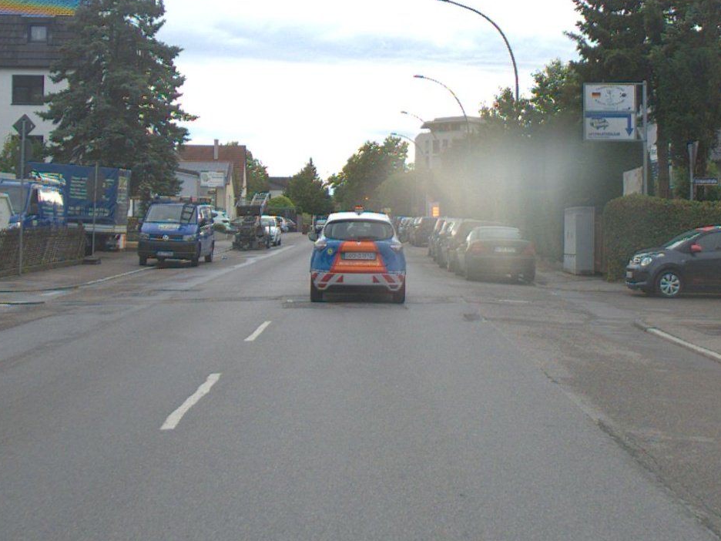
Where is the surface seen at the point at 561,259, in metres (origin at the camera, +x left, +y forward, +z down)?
(-6.34, 39.07, -0.34)

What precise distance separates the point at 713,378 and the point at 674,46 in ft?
66.3

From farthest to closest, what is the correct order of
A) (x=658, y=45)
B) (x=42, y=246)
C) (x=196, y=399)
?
(x=658, y=45)
(x=42, y=246)
(x=196, y=399)

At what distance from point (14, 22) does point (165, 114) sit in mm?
14747

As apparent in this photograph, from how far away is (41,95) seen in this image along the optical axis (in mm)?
61171

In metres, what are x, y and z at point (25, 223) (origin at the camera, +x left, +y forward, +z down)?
(8.29, 31.11, -1.10)

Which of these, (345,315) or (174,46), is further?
(174,46)

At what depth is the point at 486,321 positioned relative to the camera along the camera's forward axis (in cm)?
1852

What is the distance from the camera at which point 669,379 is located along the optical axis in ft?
39.9

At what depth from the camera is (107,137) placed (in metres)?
49.9

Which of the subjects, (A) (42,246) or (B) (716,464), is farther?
(A) (42,246)

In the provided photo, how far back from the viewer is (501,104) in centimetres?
5047

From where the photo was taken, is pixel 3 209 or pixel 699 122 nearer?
pixel 699 122

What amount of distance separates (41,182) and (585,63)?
17.3 metres

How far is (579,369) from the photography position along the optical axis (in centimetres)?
1277

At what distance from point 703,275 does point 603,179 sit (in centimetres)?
889

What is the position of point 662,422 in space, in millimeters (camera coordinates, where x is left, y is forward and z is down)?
(-2324, 9533, 1110)

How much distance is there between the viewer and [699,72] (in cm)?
3053

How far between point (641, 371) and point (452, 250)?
22.2 m

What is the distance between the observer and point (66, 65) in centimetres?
5113

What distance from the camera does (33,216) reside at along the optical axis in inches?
1393

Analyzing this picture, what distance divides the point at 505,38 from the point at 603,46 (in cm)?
1329

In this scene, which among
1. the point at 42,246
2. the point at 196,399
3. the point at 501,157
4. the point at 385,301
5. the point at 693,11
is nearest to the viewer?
the point at 196,399
